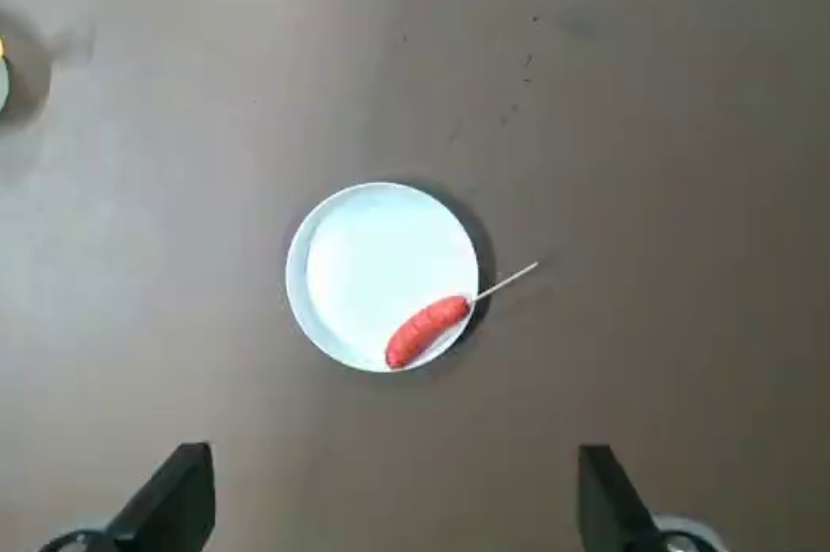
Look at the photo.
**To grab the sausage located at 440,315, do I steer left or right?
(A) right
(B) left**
(A)

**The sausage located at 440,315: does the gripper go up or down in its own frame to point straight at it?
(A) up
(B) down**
(B)

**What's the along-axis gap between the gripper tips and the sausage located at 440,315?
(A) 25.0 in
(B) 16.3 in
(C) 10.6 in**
(B)

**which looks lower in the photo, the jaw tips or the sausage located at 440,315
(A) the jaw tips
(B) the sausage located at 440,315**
(A)

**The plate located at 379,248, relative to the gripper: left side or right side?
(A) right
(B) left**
(B)

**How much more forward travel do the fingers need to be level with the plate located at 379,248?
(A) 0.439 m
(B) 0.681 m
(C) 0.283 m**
(A)

